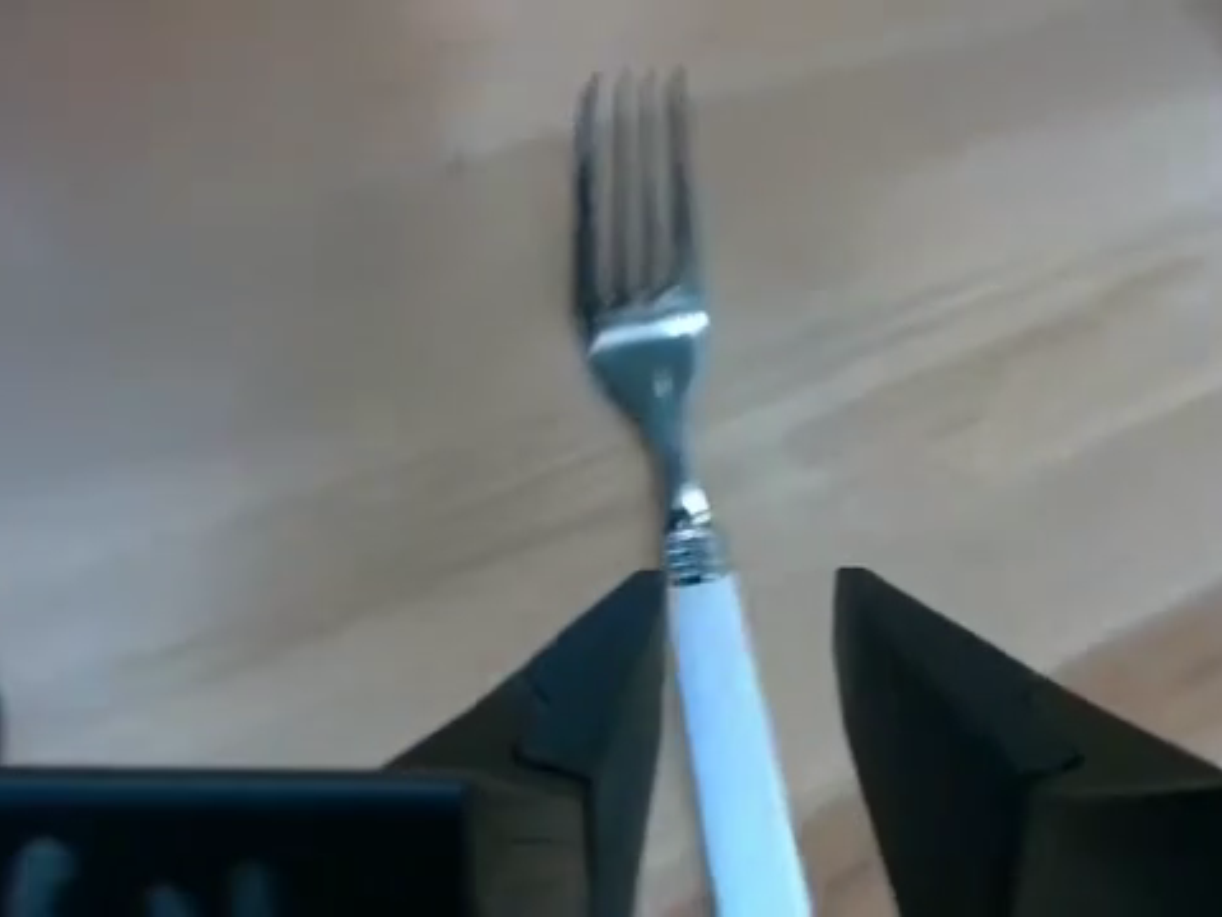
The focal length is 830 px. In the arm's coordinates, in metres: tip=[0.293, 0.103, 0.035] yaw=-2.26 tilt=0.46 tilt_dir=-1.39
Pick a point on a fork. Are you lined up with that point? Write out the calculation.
Fork: pixel (637, 278)
Where the gripper would land: (660, 567)
Gap right in the image: about -0.004 m
Gap up in the image: about 0.054 m
Image right, in the arm's axes = (cos(yaw), sin(yaw)) = (cos(-2.26), sin(-2.26)) = (-0.636, -0.772)
Image up, in the arm's axes = (-sin(yaw), cos(yaw)) = (0.772, -0.636)
Move = gap right * image right + gap up * image up = -0.004 * (-0.636, -0.772) + 0.054 * (0.772, -0.636) = (0.044, -0.031) m
Goal = tip + move = (0.293, 0.103) + (0.044, -0.031) = (0.337, 0.072) m
Distance to move = sqrt(0.044^2 + (-0.031)^2) = 0.054 m
Lined up (within 0.02 m)? 0.054 >= 0.02, so no
